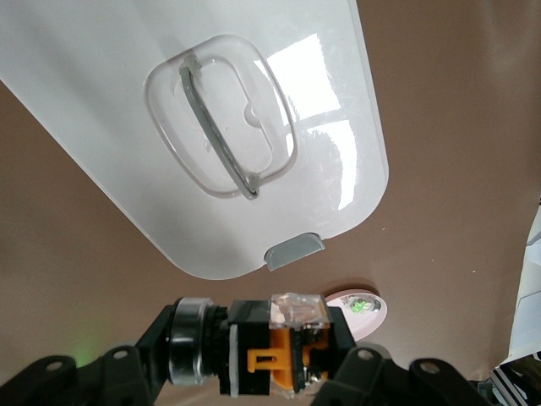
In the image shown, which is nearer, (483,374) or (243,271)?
(243,271)

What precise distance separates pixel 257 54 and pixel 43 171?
32.6 cm

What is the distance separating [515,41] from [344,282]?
0.456 meters

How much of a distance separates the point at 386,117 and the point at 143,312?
51.1cm

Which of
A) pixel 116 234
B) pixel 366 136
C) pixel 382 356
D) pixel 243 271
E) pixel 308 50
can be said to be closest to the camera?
pixel 382 356

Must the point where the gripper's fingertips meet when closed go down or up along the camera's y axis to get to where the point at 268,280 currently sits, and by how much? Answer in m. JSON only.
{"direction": "down", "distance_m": 0.071}

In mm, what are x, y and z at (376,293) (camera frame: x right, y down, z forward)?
(216, 182, 683)

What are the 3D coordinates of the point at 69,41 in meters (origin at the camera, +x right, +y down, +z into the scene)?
(-0.128, -0.104, 0.204)

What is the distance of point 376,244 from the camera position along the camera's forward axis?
0.591 m

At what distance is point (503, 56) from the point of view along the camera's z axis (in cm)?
42.1

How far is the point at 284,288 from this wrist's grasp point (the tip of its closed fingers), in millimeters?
461

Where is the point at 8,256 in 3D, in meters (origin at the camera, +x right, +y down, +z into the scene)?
(-0.376, 0.071, 0.462)

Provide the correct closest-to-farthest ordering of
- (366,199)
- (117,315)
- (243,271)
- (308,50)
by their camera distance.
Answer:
(308,50)
(366,199)
(243,271)
(117,315)

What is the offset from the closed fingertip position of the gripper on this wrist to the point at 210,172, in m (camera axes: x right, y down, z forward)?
(-0.042, -0.091, 0.113)

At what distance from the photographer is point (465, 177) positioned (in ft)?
1.751

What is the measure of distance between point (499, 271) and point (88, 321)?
33.08 inches

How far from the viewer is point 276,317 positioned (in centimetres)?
12.8

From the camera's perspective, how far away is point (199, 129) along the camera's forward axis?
254 mm

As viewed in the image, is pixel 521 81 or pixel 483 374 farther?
pixel 483 374

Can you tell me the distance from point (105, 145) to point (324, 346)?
0.216 meters

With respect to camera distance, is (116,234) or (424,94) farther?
(116,234)

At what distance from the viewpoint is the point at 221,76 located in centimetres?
23.4

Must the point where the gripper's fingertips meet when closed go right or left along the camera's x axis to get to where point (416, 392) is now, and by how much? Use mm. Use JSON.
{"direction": "right", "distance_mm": 54}

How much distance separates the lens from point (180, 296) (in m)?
0.570

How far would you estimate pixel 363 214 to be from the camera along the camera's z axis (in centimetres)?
33.2

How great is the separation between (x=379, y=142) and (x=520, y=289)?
2.469 ft

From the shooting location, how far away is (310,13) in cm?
21.8
